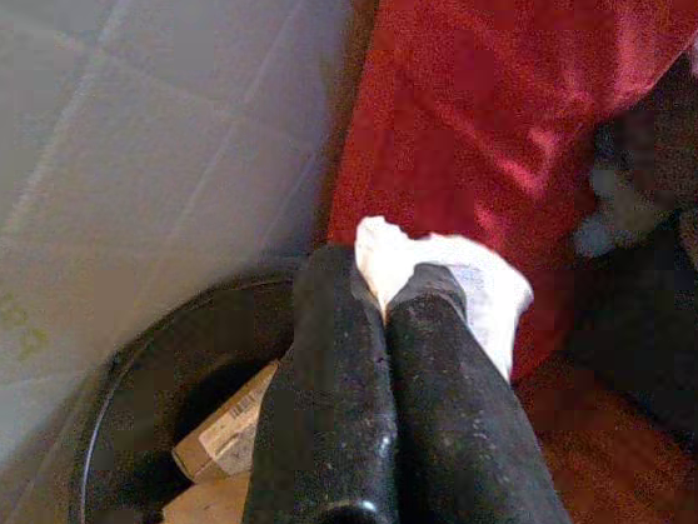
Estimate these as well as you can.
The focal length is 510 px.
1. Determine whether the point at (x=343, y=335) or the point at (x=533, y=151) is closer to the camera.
point at (x=343, y=335)
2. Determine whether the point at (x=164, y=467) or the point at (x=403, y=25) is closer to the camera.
point at (x=403, y=25)
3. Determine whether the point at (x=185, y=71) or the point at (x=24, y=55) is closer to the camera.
point at (x=24, y=55)
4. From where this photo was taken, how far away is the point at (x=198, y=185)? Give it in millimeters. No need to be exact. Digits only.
338
